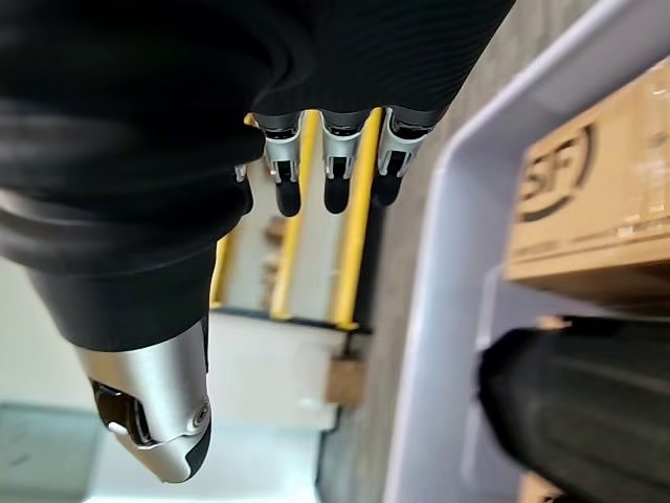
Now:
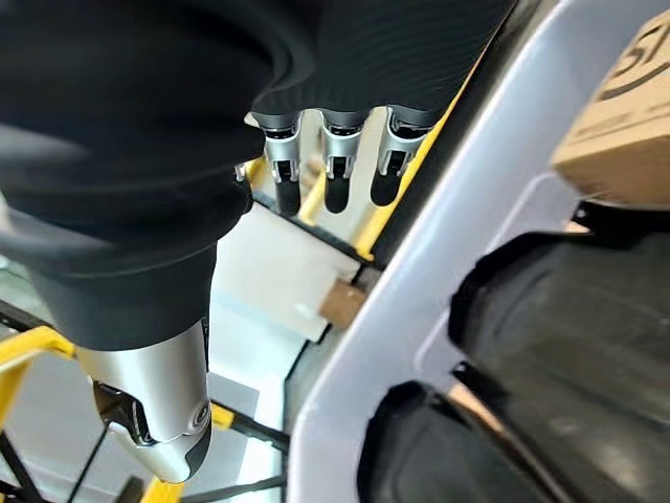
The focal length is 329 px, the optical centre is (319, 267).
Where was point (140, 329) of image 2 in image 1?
on the gripper
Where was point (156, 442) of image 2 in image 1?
on the gripper
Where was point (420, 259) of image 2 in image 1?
[428, 377]
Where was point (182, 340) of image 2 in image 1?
on the gripper
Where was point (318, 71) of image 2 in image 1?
on the gripper
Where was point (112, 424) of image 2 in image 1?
on the gripper
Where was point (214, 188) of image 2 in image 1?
on the gripper
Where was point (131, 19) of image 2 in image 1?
on the gripper
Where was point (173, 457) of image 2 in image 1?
on the gripper
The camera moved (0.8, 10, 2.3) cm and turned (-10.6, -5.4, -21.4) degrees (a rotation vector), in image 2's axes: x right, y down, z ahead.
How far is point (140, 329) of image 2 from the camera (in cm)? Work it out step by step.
In image 1: it moves with the camera, so can't triangulate
Estimated depth ≈ 6.6 cm
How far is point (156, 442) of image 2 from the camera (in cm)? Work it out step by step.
In image 1: it moves with the camera, so can't triangulate
Estimated depth ≈ 8.0 cm
